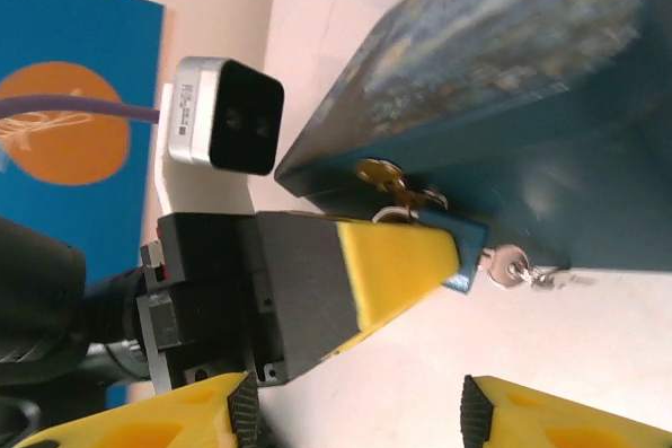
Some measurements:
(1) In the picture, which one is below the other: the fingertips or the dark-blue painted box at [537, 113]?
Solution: The fingertips.
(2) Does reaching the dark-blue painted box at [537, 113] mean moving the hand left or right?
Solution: Right.
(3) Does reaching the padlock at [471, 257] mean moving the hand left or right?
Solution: Right.
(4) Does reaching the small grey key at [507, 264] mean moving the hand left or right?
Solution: Right.
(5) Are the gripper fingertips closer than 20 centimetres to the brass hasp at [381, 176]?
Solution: Yes.
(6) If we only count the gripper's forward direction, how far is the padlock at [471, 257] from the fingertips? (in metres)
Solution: Approx. 0.06 metres.
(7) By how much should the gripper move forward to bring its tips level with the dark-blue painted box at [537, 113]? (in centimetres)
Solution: Approx. 3 centimetres.
